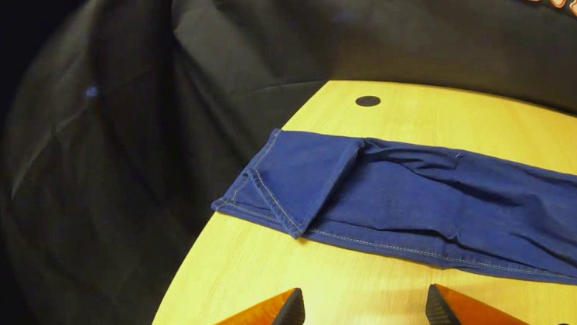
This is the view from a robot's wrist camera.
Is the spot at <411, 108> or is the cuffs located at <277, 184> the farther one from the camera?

The spot at <411, 108>.

